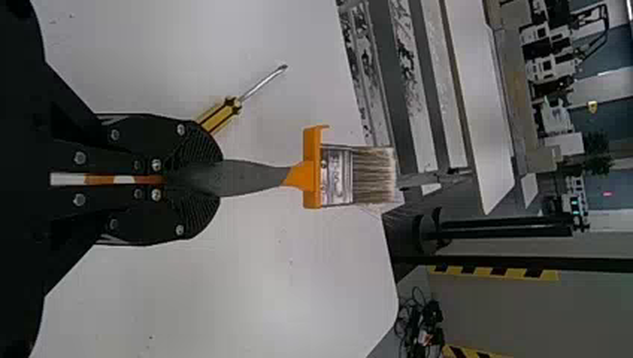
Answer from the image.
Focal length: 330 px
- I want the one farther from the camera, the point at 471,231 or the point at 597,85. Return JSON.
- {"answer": "point at 597,85"}
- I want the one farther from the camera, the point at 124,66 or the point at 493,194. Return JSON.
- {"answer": "point at 493,194"}
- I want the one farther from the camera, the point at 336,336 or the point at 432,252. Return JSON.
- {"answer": "point at 432,252"}
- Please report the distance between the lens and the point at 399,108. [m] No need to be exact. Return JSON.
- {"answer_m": 2.4}
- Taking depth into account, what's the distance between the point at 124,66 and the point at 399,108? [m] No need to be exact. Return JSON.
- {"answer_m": 2.3}
